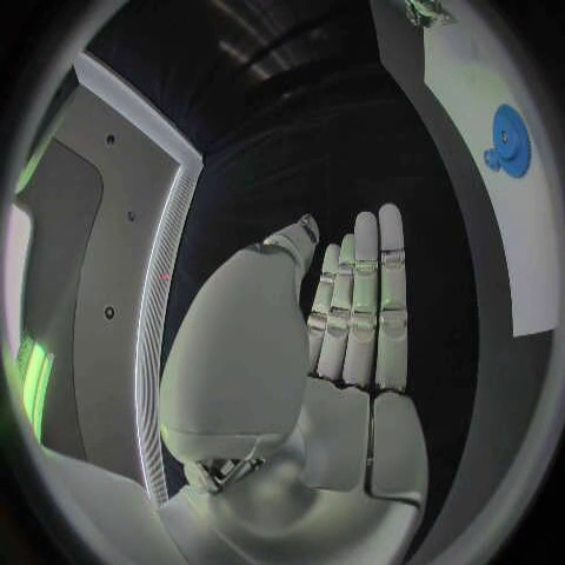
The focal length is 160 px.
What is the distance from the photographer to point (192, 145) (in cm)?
132.2

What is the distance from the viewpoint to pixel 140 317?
0.900 m

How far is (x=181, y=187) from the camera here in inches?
49.04

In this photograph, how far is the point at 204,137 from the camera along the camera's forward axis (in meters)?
1.294

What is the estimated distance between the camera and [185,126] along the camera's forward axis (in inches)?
45.53

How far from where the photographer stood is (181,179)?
1244mm
